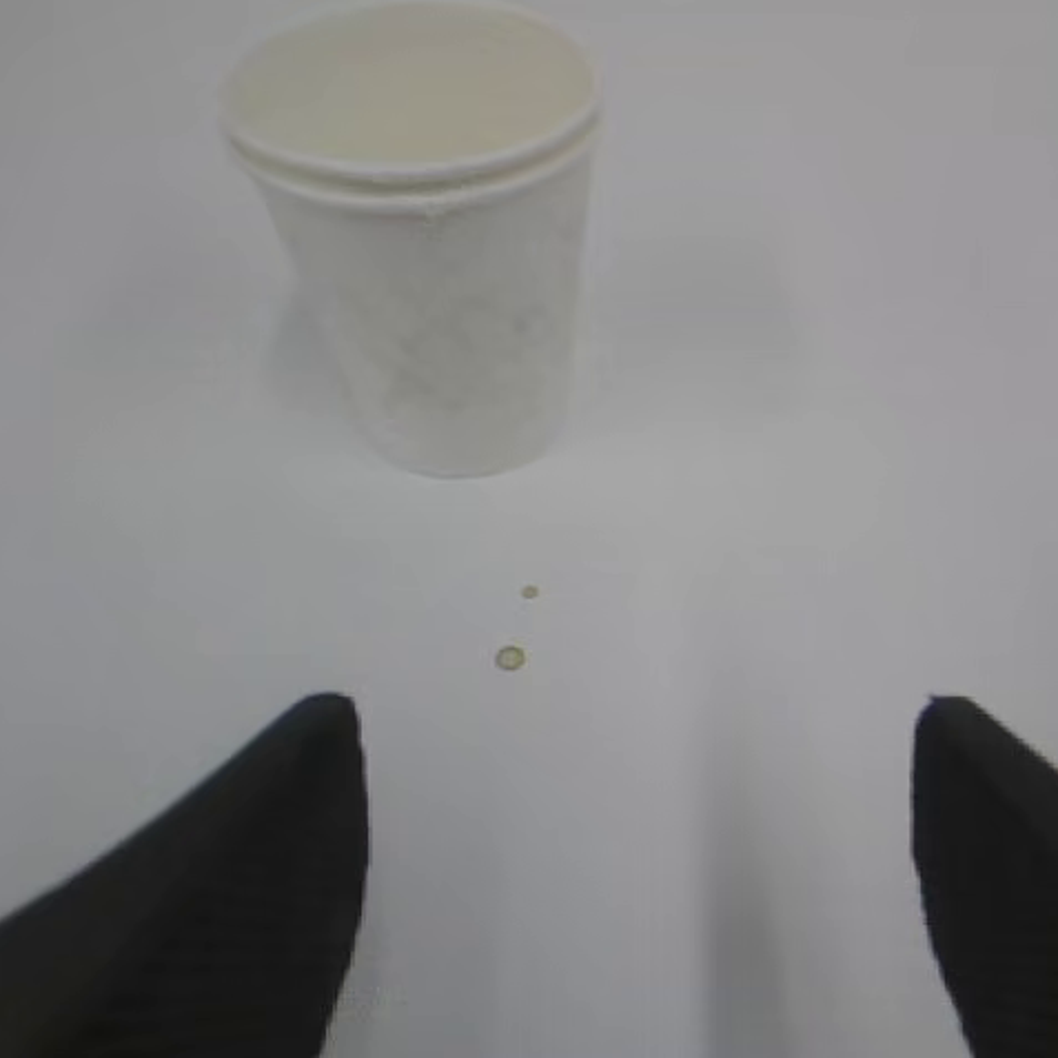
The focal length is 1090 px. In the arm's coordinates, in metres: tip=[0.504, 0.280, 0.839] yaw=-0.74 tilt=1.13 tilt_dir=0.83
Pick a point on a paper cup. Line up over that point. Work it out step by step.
Paper cup: at (426, 240)
Where the gripper would land: (628, 1033)
Error right in the image ≈ -0.040 m
Error up in the image ≈ 0.116 m
Image right, in the arm's axes = (cos(yaw), sin(yaw)) = (cos(-0.74), sin(-0.74)) = (0.738, -0.674)
Image up, in the arm's axes = (-sin(yaw), cos(yaw)) = (0.674, 0.738)
Move = error right * image right + error up * image up = -0.040 * (0.738, -0.674) + 0.116 * (0.674, 0.738) = (0.049, 0.113) m
Target = tip + move = (0.504, 0.280) + (0.049, 0.113) = (0.553, 0.393) m
Distance to move = sqrt(0.049^2 + 0.113^2) = 0.123 m
Lined up before the move (within 0.02 m)? 0.123 >= 0.02, so no
